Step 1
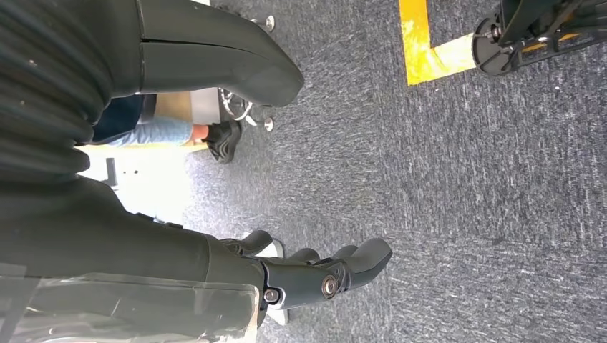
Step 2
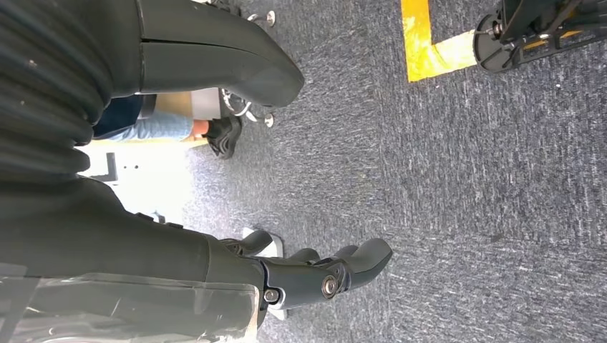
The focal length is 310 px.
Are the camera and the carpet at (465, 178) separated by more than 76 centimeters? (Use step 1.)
No.
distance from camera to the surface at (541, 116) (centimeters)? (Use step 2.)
About 49.5 centimeters.
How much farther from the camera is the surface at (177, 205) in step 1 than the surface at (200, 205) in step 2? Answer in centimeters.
49.3 centimeters.
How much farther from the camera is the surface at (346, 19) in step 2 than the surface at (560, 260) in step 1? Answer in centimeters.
30.9 centimeters.
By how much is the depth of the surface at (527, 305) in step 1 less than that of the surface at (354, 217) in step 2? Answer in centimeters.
33.2 centimeters.
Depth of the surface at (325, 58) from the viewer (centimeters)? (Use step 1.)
About 89.3 centimeters.
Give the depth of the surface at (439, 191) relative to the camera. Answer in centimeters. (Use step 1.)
About 65.5 centimeters.
